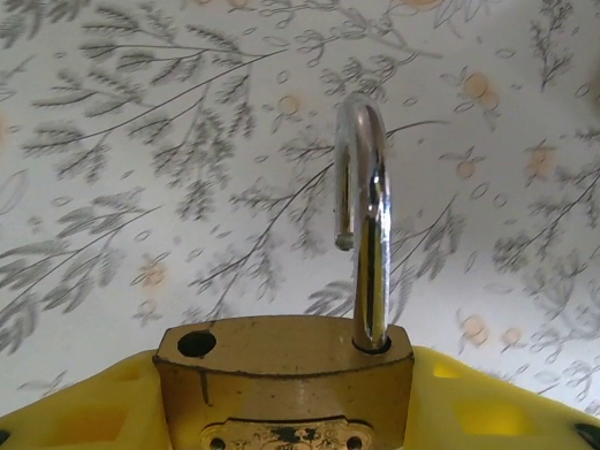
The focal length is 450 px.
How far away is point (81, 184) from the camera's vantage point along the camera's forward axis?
187mm

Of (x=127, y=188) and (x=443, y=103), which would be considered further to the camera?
(x=443, y=103)

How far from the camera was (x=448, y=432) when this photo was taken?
6.3cm

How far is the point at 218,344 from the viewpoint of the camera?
8.4 centimetres

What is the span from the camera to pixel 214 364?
0.079 metres

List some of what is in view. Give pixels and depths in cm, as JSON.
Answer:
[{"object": "smooth brass padlock", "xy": [285, 380], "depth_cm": 7.6}]

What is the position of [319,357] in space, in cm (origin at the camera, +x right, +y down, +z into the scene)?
(0.3, 2.3, 8.0)

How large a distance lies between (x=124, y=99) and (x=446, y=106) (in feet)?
0.491

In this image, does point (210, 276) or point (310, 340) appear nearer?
point (310, 340)

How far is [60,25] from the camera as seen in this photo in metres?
0.190

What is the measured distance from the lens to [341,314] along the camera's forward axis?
20.2 cm

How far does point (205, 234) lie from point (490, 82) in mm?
157

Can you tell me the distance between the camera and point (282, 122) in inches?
8.00

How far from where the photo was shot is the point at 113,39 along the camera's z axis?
0.193 m

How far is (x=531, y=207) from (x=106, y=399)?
0.690ft

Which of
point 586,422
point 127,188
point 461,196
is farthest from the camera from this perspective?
point 461,196

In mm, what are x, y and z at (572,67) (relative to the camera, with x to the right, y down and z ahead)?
(139, -81, 231)

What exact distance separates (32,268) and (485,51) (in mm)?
232
